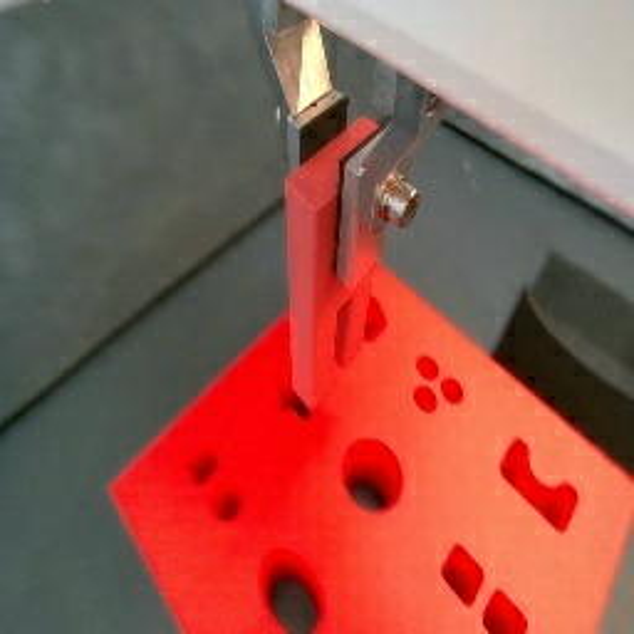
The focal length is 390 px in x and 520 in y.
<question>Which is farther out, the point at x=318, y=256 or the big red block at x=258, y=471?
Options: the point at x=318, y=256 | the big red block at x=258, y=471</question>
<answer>the big red block at x=258, y=471</answer>
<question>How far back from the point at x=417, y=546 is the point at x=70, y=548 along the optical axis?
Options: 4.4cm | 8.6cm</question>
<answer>4.4cm</answer>
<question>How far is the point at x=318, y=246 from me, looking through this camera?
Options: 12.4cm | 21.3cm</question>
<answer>12.4cm</answer>
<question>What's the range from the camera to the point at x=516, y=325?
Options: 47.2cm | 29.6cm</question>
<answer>29.6cm</answer>
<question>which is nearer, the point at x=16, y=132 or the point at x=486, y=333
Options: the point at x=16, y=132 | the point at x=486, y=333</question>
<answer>the point at x=16, y=132</answer>
